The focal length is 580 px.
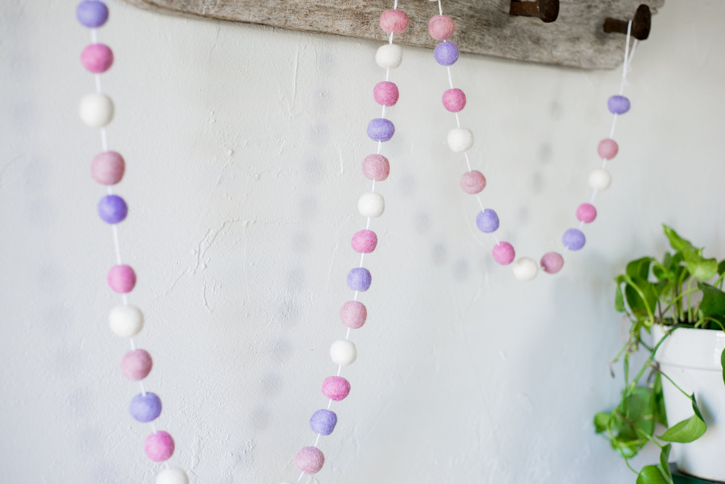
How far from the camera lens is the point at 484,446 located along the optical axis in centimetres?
78

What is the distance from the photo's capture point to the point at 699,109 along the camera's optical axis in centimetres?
98

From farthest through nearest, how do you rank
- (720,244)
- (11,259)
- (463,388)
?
(720,244) → (463,388) → (11,259)

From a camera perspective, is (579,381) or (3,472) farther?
(579,381)

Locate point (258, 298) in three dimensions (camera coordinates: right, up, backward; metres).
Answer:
(-0.11, -0.06, -0.62)

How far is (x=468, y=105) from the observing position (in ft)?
2.45

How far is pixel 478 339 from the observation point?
77 cm

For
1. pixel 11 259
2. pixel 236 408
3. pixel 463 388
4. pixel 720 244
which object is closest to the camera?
pixel 11 259

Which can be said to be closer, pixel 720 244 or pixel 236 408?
pixel 236 408

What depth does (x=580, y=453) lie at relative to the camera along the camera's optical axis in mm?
873

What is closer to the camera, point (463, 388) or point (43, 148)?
point (43, 148)

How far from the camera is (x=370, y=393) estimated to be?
70 centimetres

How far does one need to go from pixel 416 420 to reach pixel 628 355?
14.2 inches

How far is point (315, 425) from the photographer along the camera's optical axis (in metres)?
0.58

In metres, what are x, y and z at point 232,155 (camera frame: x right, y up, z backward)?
(-0.14, 0.09, -0.60)

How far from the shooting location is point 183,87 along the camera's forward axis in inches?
22.5

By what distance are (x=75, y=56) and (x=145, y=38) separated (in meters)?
0.06

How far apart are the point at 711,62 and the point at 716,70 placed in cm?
2

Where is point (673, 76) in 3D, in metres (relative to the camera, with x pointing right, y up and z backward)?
(0.51, 0.27, -0.94)

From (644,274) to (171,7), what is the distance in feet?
2.34

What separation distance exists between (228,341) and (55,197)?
8.6 inches

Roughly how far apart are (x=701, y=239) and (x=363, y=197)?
705 millimetres

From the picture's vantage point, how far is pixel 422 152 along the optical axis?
28.0 inches
